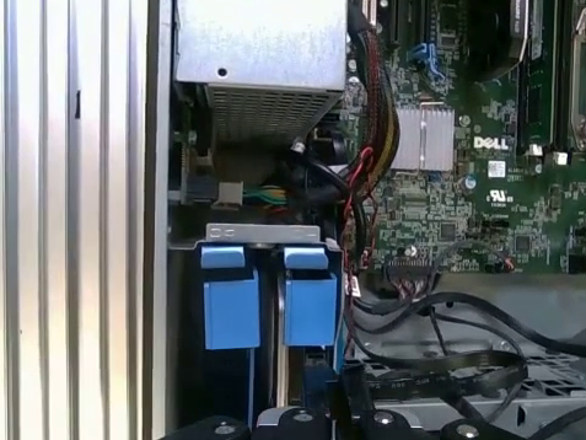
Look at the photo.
What is the depth value of the point at (468,310)? [cm] Answer in a sentence.
I'd say 35.6 cm.
Which has the lower depth value, the point at (203,43) or the point at (86,430)? Tell me briefly.
The point at (203,43), I think.
Distance of the point at (230,325) from the lens? [cm] Tell me briefly.
Depth: 18.4 cm.
At what distance from the camera does the point at (5,11) appear? [cm] Answer in a sentence.
That's 31.6 cm.
For this image, is the point at (181,436) less than 23 cm away from the camera?
yes
what is distance of the point at (50,216) to the camera
[cm] Answer in a sentence.
The camera is 31.8 cm from the point at (50,216).
